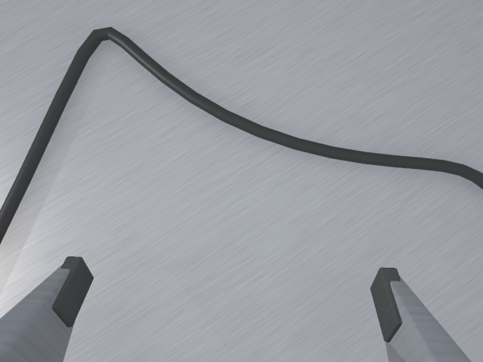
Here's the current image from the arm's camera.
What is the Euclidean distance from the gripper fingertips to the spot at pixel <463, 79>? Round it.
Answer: approx 0.14m
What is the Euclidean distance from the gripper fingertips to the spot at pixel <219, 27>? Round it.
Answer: approx 0.11m
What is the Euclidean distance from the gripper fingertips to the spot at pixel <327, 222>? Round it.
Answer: approx 0.05m
